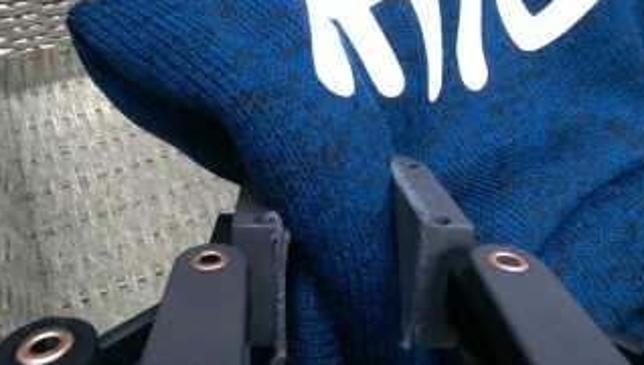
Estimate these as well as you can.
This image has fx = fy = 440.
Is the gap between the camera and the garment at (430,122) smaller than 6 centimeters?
no
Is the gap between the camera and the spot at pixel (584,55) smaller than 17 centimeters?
yes
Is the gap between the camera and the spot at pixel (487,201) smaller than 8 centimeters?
no
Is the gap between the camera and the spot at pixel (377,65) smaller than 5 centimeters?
no
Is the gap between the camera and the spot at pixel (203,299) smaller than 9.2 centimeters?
yes
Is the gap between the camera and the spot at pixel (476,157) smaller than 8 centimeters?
no
